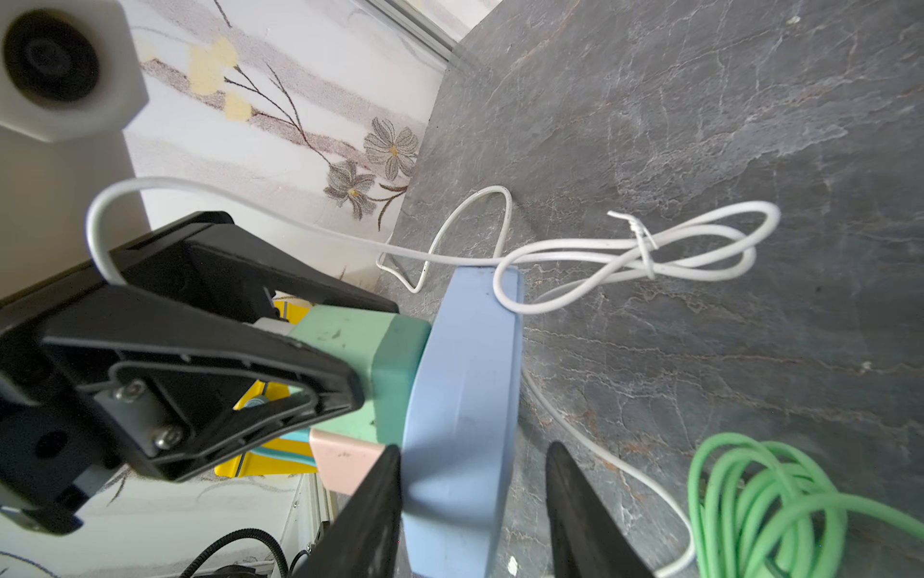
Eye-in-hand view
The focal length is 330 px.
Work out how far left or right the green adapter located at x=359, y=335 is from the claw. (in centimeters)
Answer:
3.4 cm left
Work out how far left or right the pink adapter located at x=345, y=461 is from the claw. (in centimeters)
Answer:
4.2 cm left
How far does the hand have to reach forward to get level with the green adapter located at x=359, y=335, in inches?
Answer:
~0.8 in
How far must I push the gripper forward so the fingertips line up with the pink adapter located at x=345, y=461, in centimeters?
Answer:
~1.0 cm
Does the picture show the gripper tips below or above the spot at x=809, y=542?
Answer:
above
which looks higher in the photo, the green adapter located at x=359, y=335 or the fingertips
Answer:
the green adapter located at x=359, y=335
